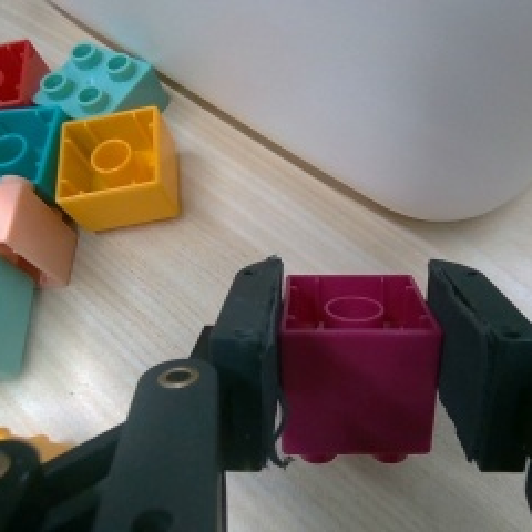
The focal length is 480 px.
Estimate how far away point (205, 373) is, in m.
0.07
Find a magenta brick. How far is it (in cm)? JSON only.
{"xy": [355, 377], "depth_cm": 9.1}
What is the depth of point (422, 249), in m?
0.15
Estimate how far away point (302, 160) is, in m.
0.17
